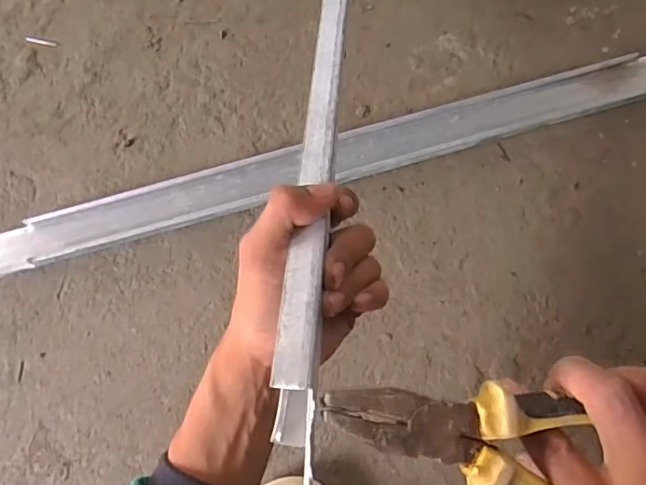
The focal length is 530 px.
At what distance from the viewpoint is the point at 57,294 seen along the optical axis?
0.549 meters

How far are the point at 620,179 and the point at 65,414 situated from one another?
1.996 ft

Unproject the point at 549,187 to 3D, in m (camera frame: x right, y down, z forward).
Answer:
(0.235, -0.058, 0.546)

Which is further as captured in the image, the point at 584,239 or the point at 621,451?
the point at 584,239

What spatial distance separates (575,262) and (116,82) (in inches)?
20.46

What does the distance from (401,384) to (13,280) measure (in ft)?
1.330

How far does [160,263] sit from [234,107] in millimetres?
182

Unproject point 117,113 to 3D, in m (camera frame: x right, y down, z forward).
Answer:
(-0.220, -0.139, 0.578)

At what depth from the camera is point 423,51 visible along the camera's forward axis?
0.579 m

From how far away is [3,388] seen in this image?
0.537 m

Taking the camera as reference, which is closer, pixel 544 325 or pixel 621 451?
pixel 621 451

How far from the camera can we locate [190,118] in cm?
57.4

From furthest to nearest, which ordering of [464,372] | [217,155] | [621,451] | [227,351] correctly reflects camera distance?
[217,155] → [464,372] → [227,351] → [621,451]

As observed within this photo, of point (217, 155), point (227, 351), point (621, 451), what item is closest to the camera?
point (621, 451)

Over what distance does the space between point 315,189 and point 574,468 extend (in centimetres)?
17.6

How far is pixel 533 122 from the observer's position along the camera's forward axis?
1.815 feet

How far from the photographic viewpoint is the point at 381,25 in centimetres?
58.3

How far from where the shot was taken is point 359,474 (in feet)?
1.648

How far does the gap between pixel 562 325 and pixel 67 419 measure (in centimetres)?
49.3

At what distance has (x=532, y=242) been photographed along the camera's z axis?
1.741ft

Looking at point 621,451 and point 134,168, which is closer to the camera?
point 621,451

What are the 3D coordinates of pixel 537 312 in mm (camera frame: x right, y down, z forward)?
(213, 70, 521)

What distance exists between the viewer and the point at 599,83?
55.9cm
